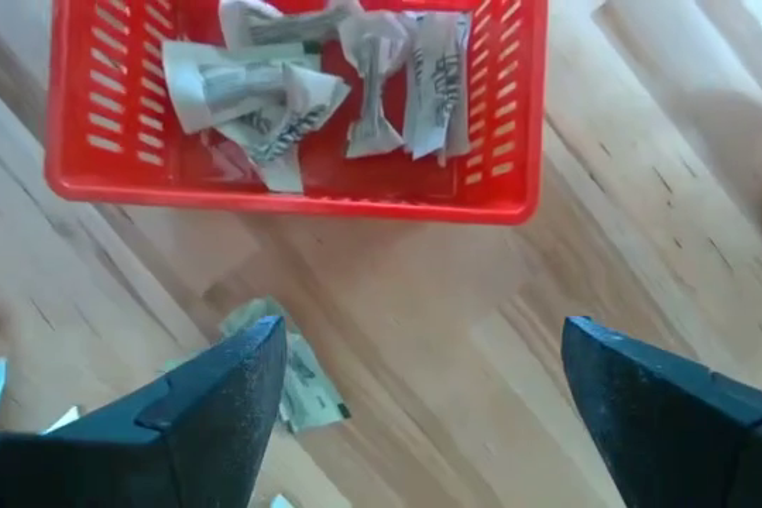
What depth would a depth sensor at the camera report for the small square red plastic bin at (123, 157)? Measure in m. Round it. Return JSON.
Answer:
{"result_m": 0.16}
I'm aiming for the small square red plastic bin: left or right from here? Return JSON.
Answer:
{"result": "left"}
in my own camera frame should I move up or down so I'm pointing straight at the small square red plastic bin
Return JSON.
Answer:
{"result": "up"}
